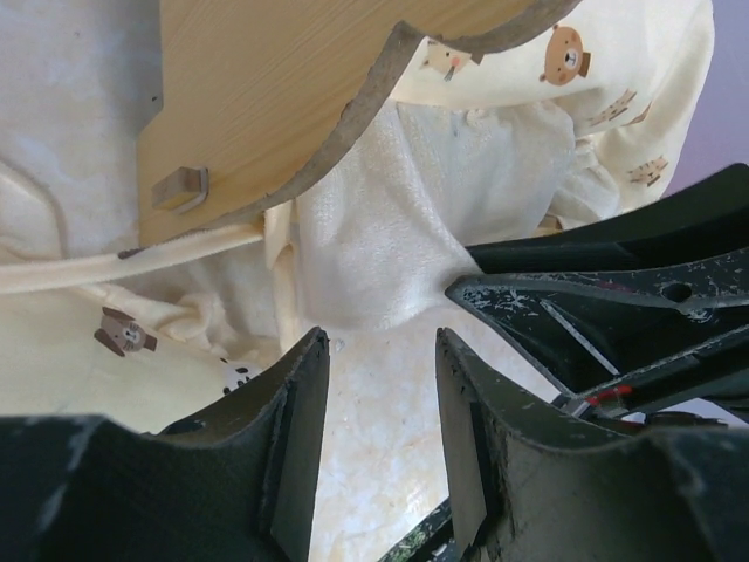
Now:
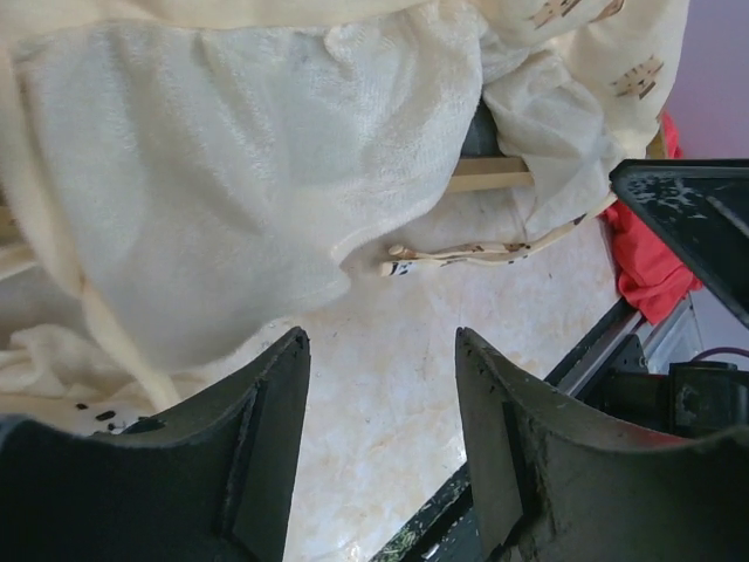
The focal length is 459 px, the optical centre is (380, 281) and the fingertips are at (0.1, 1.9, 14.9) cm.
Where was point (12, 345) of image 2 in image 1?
[183, 303]
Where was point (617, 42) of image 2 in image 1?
[637, 142]
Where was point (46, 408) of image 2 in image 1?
[202, 356]
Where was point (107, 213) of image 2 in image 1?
[327, 207]
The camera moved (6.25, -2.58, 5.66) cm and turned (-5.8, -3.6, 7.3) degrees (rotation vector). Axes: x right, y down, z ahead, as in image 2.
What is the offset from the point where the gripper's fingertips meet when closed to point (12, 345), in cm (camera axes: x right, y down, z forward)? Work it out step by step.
Match in image 1: (183, 303)
Lens distortion: small
With the camera's turn undone = (183, 303) rotated by (5.8, 3.6, -7.3) degrees = (218, 279)
Shift in x = 218 - 12 = 206 px
Pixels from centre = 218 - 380 = -162 px
Depth = (focal length * move right - pixels from centre * move ahead) / shift = (459 * 6.25 - (-162) * 5.66) / 206 = (2868.75 - (-916.92)) / 206 = 3785.67 / 206 = 18.4 cm
Right of the camera ≈ -15.0 cm
Down from the camera ≈ 2.6 cm
From the fingertips = (right, down, depth) - fingertips = (-15.0, 2.6, 18.4) - (0.1, 1.9, 14.9) = (-15.1, 0.7, 3.5) cm
Would closing now pinch that exact spot? no
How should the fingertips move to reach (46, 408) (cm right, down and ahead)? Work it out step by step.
Match in image 1: (202, 356)
Lens distortion: small
With the camera's turn undone = (202, 356) rotated by (5.8, 3.6, -7.3) degrees = (244, 327)
Shift in x = 244 - 46 = 198 px
Pixels from centre = 244 - 380 = -136 px
Depth = (focal length * move right - pixels from centre * move ahead) / shift = (459 * 6.25 - (-136) * 5.66) / 198 = (2868.75 - (-769.76)) / 198 = 3638.51 / 198 = 18.4 cm
Right of the camera ≈ -13.6 cm
Down from the camera ≈ 5.1 cm
From the fingertips = (right, down, depth) - fingertips = (-13.6, 5.1, 18.4) - (0.1, 1.9, 14.9) = (-13.7, 3.2, 3.5) cm
Would closing now pinch that exact spot? no
